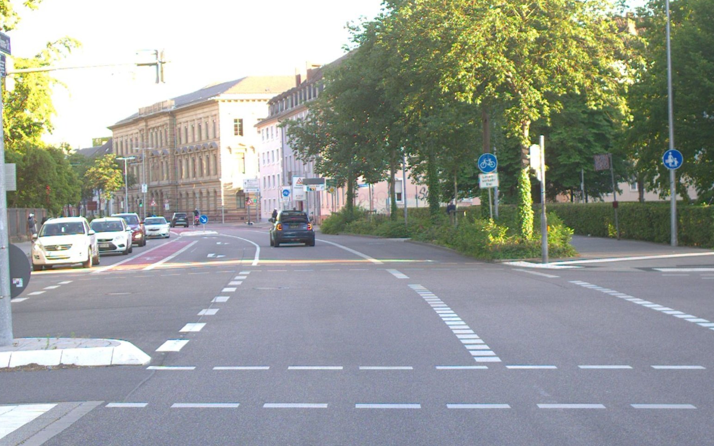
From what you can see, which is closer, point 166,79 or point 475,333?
point 475,333

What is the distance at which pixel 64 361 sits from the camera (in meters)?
15.5

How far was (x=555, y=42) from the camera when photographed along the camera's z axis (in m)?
43.2

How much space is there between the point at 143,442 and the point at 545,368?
5.75 m

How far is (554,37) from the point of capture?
4167 centimetres

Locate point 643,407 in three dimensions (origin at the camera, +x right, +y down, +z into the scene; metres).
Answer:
(2.22, 1.42, 12.21)

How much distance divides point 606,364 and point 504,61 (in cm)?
2592

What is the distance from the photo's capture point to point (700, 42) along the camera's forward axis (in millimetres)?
48261

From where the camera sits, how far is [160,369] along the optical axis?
592 inches

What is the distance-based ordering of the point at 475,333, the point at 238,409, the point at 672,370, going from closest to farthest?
the point at 238,409
the point at 672,370
the point at 475,333

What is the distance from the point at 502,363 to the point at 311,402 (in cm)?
373

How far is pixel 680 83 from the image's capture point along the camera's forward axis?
51720 millimetres

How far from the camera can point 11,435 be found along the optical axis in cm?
1052

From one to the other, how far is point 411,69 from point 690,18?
14.0 metres

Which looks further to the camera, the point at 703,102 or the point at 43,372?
the point at 703,102

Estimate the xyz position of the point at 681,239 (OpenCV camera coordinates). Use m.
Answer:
(10.35, 0.53, 50.38)

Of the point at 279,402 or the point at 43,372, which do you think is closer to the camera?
the point at 279,402

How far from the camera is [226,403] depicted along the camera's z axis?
12381 mm

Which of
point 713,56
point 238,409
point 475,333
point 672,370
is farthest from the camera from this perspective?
point 713,56

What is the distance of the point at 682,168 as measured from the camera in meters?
47.1

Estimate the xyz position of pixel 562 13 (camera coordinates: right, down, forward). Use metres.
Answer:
(5.66, -5.75, 43.56)

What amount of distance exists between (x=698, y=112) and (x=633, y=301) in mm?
24412

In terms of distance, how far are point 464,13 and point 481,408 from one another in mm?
30861
